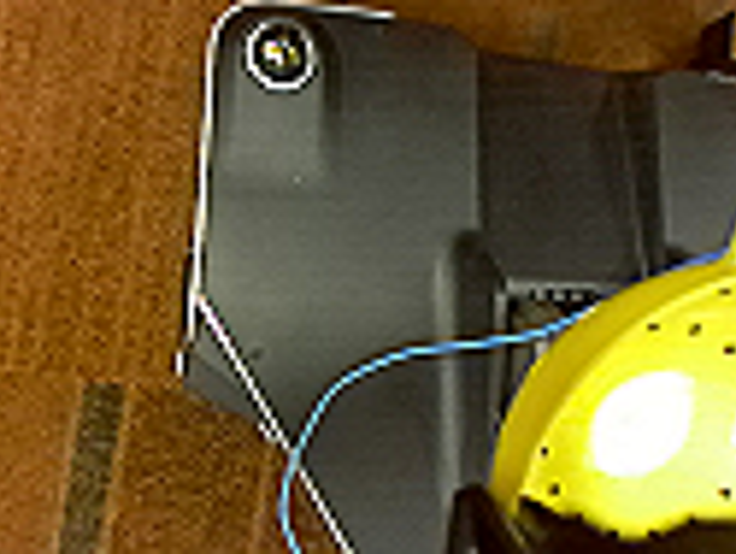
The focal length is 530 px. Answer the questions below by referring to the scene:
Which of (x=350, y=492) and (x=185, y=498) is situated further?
(x=185, y=498)

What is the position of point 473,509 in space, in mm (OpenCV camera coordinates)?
(24, 52, 119)

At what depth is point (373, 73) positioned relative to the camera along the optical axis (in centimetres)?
45.6

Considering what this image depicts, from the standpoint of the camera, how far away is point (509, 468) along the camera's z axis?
133 mm

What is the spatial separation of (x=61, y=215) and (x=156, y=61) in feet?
0.736

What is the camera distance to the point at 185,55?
2.289 ft

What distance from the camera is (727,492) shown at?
0.136m

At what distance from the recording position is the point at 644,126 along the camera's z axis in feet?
1.752

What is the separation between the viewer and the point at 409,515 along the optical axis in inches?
15.24

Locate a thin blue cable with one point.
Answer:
(379,362)

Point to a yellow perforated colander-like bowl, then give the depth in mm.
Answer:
(733, 391), 131 mm

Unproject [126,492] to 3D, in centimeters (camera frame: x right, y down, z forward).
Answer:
(-30.3, 27.2, 68.9)

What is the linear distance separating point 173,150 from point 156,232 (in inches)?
4.25

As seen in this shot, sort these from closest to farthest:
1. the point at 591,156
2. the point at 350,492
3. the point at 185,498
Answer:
the point at 350,492
the point at 591,156
the point at 185,498

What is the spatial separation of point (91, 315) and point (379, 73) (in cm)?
47.1

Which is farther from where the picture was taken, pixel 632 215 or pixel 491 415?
pixel 632 215

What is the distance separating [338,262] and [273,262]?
0.051m

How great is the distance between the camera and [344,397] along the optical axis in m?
0.430

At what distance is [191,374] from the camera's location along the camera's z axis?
408 mm
